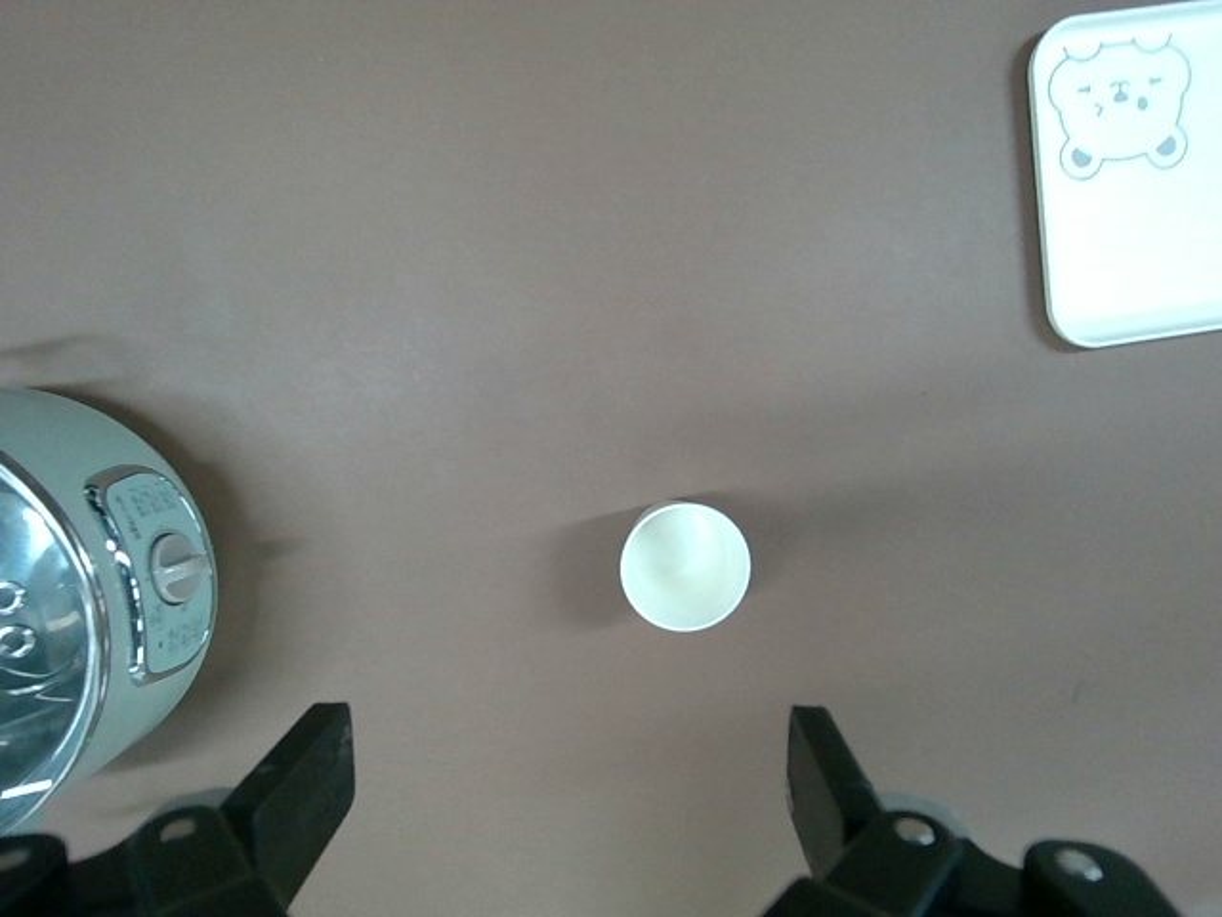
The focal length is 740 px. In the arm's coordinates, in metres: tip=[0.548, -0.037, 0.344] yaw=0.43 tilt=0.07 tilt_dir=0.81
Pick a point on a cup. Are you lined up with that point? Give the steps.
Cup: at (669, 591)
Spot straight below the gripper: (571, 526)
Offset right in the image ≈ 0.061 m
Offset up in the image ≈ -0.037 m
Image right, in the arm's axes = (cos(yaw), sin(yaw)) = (cos(0.43), sin(0.43)) = (0.909, 0.417)
Image up, in the arm's axes = (-sin(yaw), cos(yaw)) = (-0.417, 0.909)
Move = offset right * image right + offset up * image up = 0.061 * (0.909, 0.417) + (-0.037) * (-0.417, 0.909) = (0.071, -0.008) m
Goal = tip + move = (0.548, -0.037) + (0.071, -0.008) = (0.619, -0.045) m
Length of the move = sqrt(0.071^2 + (-0.008)^2) = 0.071 m
Lined up (within 0.02 m)? 0.071 >= 0.02, so no
